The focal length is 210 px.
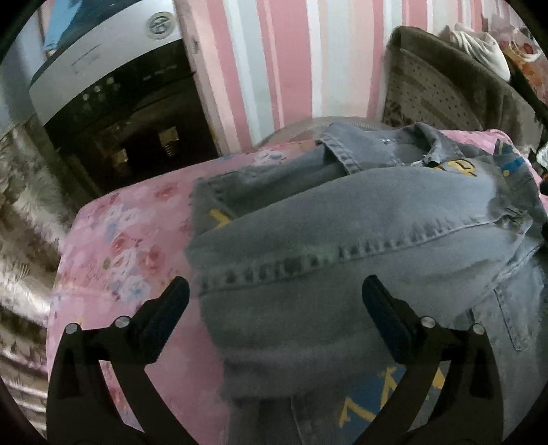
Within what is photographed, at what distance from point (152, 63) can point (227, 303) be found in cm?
35.9

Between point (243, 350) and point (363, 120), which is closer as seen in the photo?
point (243, 350)

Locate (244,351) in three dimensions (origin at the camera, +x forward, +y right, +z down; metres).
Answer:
(0.102, -0.017, 0.074)

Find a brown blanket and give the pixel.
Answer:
[452,89]

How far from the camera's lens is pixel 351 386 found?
0.272 ft

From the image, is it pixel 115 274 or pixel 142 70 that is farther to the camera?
pixel 142 70

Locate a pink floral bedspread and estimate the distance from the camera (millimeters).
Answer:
(130, 246), 192 millimeters

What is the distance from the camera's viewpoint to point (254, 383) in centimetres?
9.1

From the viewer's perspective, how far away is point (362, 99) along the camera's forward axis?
0.673 metres

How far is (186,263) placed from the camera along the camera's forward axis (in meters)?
0.175

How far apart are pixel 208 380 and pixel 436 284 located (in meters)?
0.167

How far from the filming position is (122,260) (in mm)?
182

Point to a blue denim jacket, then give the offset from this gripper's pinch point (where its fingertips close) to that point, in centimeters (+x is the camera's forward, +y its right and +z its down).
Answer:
[360, 212], offset (-0.3, 5.5, -3.9)

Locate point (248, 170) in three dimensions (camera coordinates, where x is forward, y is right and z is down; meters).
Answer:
(0.191, -0.024, -0.045)

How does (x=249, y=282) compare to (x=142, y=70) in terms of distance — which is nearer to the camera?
(x=249, y=282)

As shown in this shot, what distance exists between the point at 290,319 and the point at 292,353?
2.0 cm

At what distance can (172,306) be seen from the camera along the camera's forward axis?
84 mm

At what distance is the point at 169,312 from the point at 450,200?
0.651 feet

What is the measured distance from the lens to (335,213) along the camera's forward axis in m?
0.131

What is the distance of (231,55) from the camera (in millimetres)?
484
